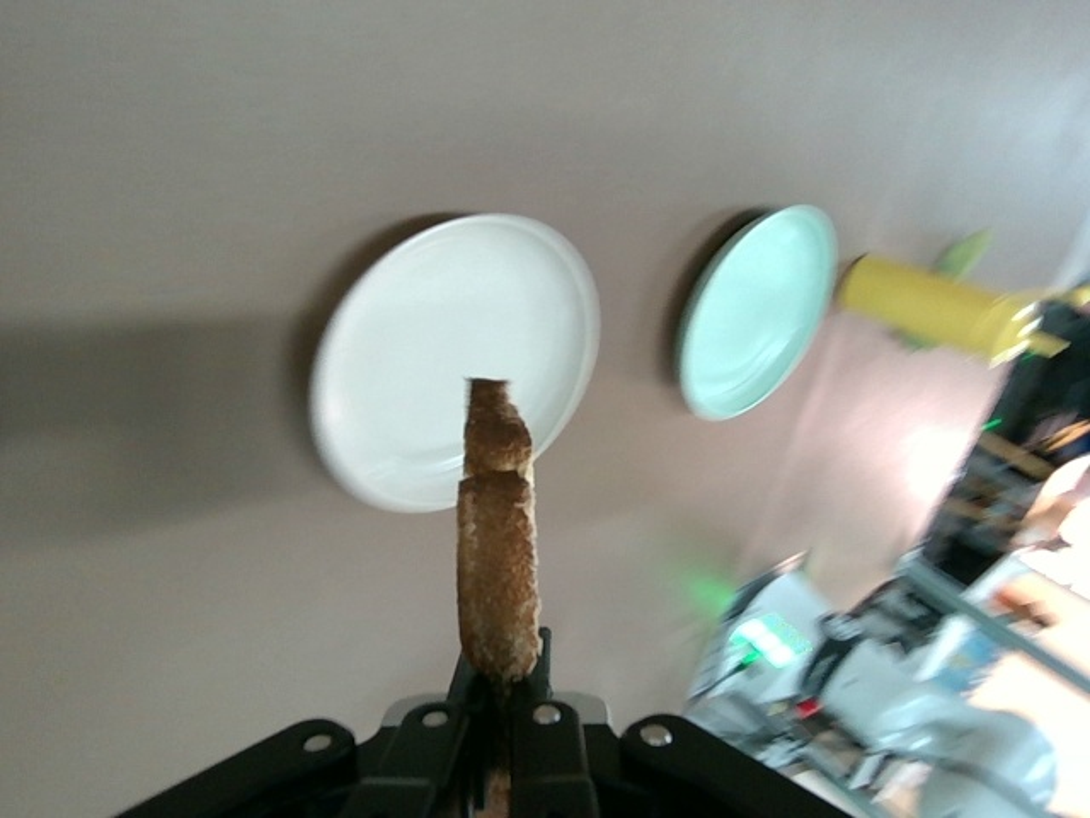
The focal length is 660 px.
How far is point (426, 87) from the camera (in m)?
0.34
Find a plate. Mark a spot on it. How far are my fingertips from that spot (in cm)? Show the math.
Where the fingertips would meet: at (509, 665), depth ≈ 16.4 cm
Plate: at (486, 297), depth ≈ 41.4 cm
Ahead = object depth - fingertip depth = 41.4 - 16.4 = 25.0 cm
Right of the fingertips ≈ -3.0 cm
Down from the fingertips ≈ -13.7 cm
Distance = √(ahead² + right² + down²) = √(25.0² + (-3.0)² + (-13.7)²) = 28.7 cm
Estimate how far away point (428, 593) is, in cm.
52.2
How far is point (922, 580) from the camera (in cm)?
145.8
